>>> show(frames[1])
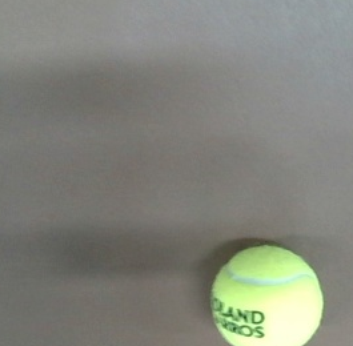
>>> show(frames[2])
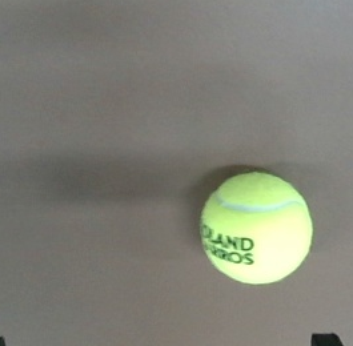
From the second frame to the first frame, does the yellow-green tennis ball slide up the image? no
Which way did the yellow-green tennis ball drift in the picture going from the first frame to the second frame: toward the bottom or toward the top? toward the top
